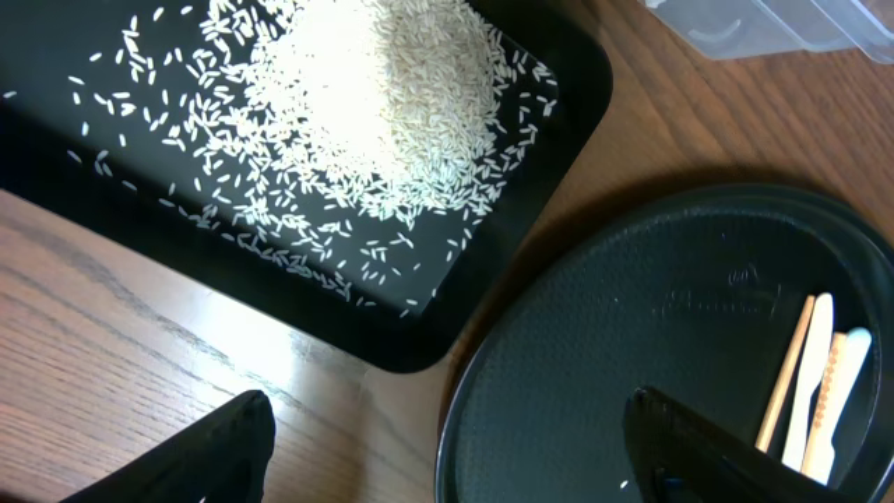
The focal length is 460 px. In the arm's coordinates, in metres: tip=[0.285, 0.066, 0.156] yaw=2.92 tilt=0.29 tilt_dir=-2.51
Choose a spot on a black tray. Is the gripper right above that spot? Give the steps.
Black tray: at (57, 30)
Where the gripper would land: (391, 243)
Error right in the picture ≈ -0.147 m
Error up in the picture ≈ 0.101 m
Picture right, in the arm's axes = (cos(yaw), sin(yaw)) = (cos(2.92), sin(2.92)) = (-0.976, 0.220)
Picture up, in the arm's axes = (-sin(yaw), cos(yaw)) = (-0.220, -0.976)
Move = error right × picture right + error up × picture up = -0.147 × (-0.976, 0.220) + 0.101 × (-0.220, -0.976) = (0.121, -0.131) m
New position = tip + move = (0.285, 0.066) + (0.121, -0.131) = (0.406, -0.065) m
Length of the move = √(0.121² + (-0.131)²) = 0.178 m
Lined up (within 0.02 m)? 0.178 ≥ 0.02, so no
